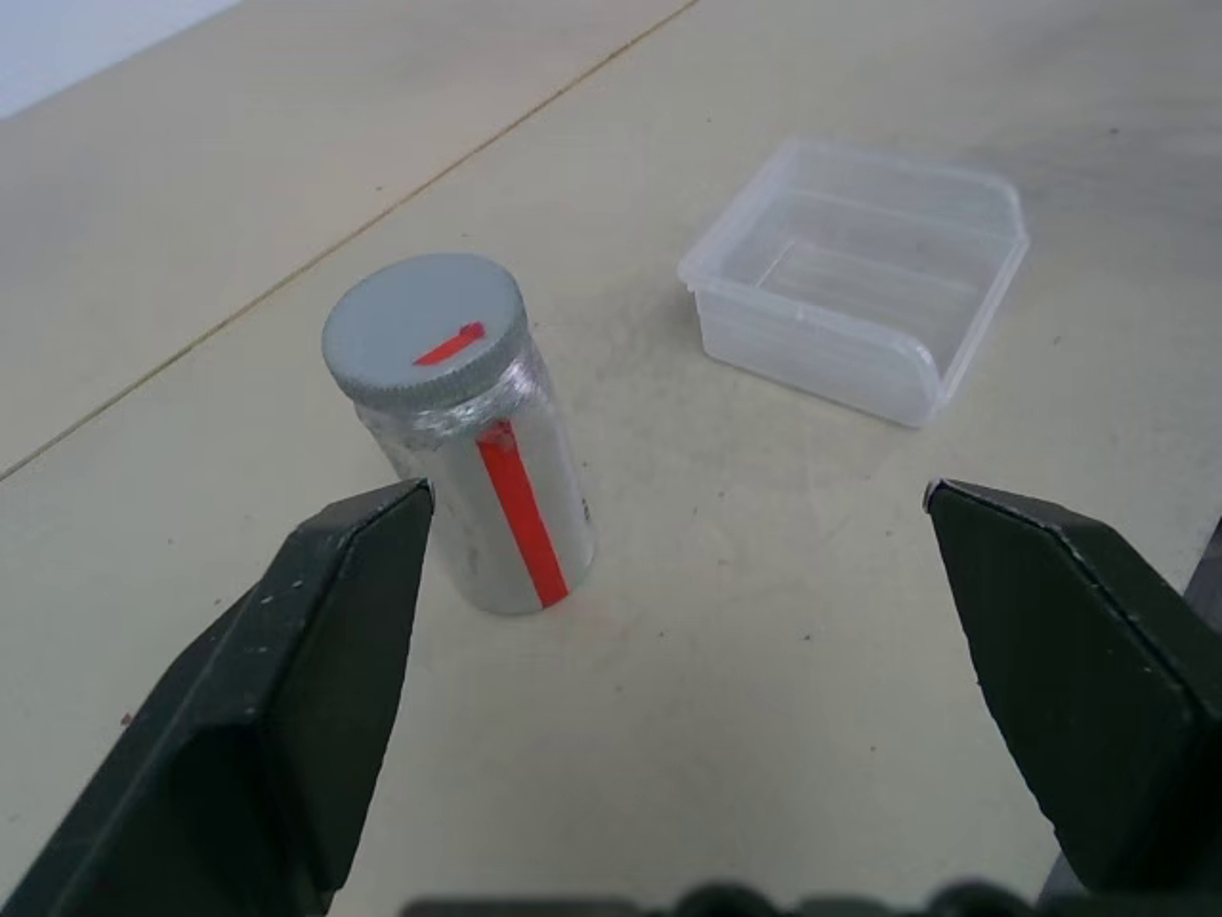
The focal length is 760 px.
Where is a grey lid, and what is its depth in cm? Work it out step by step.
Location: (430, 329)
Endpoints: (323, 353), (523, 313)
Apparent size = √((523 − 323)² + (353 − 313)²) = 204 px
True size ≈ 4.9 cm
Depth = focal length × true size / apparent size = 760 × 4.9 / 204 = 18.3 cm
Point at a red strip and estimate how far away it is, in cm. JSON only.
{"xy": [499, 444], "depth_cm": 18.8}
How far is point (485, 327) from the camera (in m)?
0.177
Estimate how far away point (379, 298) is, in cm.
18.8
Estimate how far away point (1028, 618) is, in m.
0.080
